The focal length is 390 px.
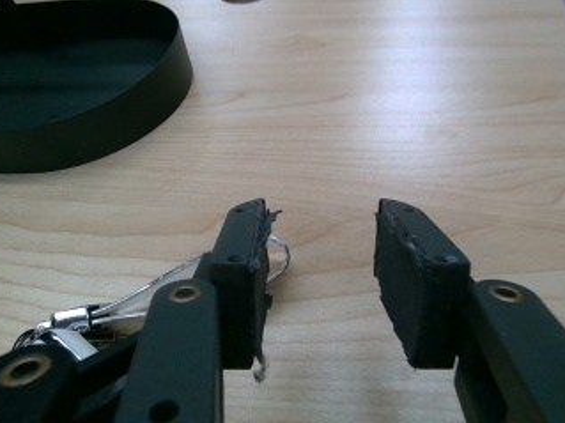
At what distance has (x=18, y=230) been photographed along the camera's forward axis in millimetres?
191

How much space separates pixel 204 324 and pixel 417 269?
0.135 ft

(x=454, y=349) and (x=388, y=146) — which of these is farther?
(x=388, y=146)

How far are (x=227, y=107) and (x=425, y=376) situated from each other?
183mm

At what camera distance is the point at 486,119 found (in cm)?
20.4

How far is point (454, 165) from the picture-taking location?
0.19 meters

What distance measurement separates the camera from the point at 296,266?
15.9 centimetres

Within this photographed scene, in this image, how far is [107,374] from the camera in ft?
0.21

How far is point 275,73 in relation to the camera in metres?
0.26

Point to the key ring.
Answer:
[84,319]

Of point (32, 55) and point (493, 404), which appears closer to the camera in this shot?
point (493, 404)

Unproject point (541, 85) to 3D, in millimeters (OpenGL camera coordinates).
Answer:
(150, 73, -218)

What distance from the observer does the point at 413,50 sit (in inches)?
10.15

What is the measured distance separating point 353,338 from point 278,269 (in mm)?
41

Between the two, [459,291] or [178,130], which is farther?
[178,130]

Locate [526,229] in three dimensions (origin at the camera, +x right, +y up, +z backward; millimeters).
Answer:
(102, -7, -158)

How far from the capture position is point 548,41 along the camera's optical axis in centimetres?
24.7

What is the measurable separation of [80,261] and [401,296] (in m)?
0.15
